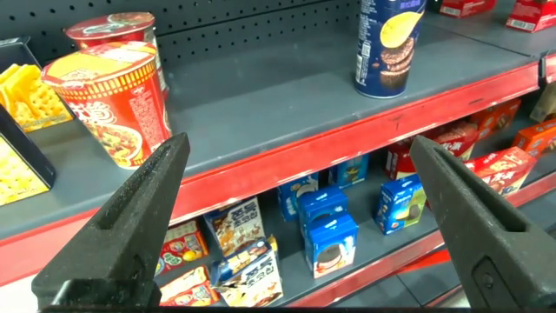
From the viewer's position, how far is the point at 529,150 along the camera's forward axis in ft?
2.479

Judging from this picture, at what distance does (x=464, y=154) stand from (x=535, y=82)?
0.361m

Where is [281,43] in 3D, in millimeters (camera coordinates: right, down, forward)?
(5, -218, 525)

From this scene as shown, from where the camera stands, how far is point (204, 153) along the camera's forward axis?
0.294 meters

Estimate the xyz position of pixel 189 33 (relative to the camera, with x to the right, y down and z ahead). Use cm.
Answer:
(-14.6, -21.1, 46.5)

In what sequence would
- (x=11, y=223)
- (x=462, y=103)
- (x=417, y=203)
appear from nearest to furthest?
1. (x=11, y=223)
2. (x=462, y=103)
3. (x=417, y=203)

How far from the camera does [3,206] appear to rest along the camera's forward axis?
10.38 inches

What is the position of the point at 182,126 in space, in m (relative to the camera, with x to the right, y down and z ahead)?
(-0.115, -0.041, 0.338)

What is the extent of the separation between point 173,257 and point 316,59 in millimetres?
499

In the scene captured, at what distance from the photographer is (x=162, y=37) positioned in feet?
1.488

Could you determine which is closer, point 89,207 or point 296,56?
point 89,207

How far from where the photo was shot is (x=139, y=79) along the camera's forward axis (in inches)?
9.48

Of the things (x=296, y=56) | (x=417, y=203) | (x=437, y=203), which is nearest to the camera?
(x=437, y=203)

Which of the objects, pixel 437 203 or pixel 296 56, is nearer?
pixel 437 203

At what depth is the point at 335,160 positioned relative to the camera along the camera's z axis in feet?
1.090

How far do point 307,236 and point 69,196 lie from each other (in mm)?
408

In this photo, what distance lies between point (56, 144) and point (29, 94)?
70mm

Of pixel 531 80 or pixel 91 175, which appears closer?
pixel 91 175

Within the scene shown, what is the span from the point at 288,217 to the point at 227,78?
38.7 centimetres

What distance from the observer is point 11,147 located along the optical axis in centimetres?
24.1

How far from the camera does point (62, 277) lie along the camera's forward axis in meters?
0.063

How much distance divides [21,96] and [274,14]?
388 mm

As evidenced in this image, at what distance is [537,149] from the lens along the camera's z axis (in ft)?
2.517
